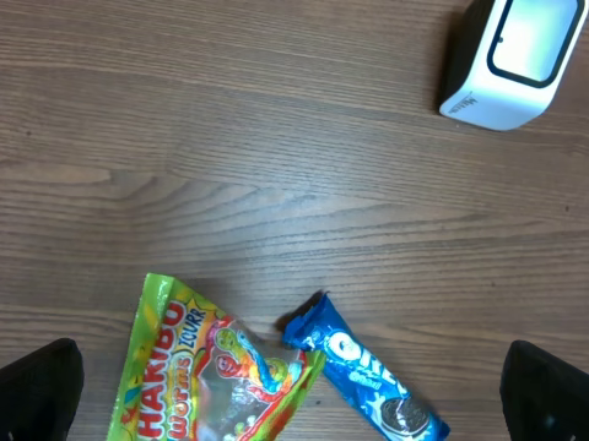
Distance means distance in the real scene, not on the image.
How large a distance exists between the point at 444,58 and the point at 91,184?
1.213 feet

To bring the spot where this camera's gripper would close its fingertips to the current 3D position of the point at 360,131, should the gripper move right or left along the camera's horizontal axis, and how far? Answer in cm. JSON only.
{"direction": "right", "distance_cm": 6.7}

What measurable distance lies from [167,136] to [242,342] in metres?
0.193

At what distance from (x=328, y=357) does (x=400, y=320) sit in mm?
93

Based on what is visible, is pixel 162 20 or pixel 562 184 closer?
pixel 162 20

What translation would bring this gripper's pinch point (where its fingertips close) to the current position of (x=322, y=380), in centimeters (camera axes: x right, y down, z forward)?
(2.9, 11.8, 28.3)

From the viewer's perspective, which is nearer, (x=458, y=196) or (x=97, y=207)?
(x=97, y=207)

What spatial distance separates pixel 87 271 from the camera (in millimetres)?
339

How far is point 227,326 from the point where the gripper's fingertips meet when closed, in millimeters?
252

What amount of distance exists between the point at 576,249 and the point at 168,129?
44.9cm

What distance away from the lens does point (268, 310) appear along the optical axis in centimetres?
37.0

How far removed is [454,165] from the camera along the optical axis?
1.366 ft

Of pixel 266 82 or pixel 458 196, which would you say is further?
pixel 458 196

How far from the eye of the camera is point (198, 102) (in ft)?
1.196

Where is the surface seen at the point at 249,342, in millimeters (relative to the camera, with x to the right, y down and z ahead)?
(-38, 102, 332)

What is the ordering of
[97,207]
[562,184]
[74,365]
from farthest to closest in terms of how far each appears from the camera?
[562,184]
[97,207]
[74,365]

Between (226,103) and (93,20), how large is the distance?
13.6cm

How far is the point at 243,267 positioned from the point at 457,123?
26.6 centimetres

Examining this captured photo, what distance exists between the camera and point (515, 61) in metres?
0.354

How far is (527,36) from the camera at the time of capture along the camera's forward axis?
350mm

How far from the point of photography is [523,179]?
1.421ft

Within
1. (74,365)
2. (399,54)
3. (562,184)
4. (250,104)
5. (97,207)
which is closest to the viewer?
(74,365)

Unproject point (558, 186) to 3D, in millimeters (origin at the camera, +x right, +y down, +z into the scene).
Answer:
(291, -37, 442)

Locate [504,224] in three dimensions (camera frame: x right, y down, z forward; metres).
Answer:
(0.223, 0.005, 0.426)

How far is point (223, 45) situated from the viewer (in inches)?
14.63

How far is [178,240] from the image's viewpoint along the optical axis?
35.6 cm

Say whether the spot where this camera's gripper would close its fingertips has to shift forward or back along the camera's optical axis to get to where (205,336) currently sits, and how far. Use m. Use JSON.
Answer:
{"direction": "forward", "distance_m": 0.235}
